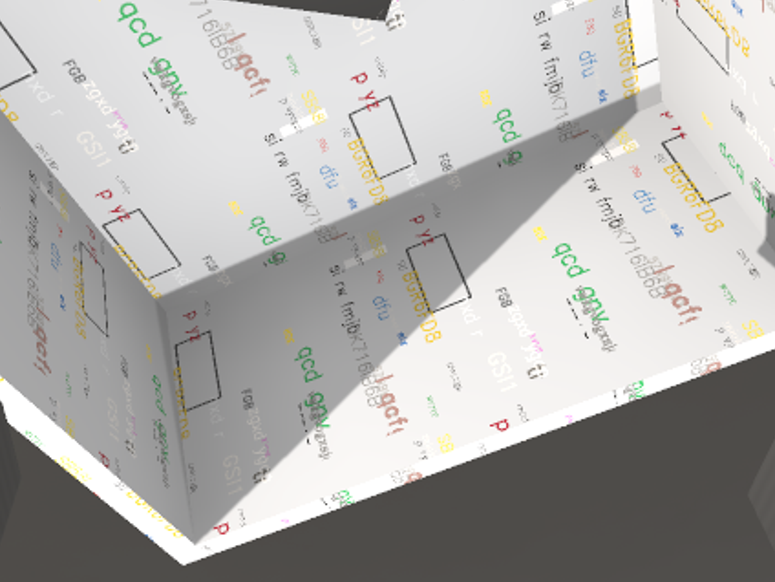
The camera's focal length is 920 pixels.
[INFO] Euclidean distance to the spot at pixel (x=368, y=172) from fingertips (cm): 13
